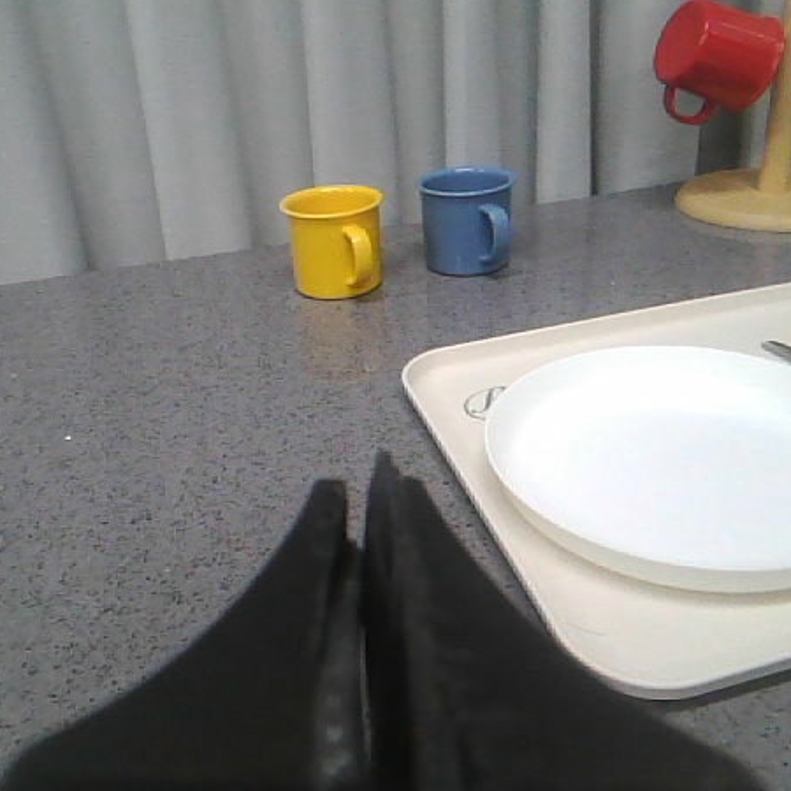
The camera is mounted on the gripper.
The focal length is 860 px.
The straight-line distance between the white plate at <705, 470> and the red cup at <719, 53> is 38.4cm.
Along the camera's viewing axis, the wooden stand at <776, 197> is 73.4cm out.
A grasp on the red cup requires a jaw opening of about 9.1cm.
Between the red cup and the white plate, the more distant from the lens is the red cup.
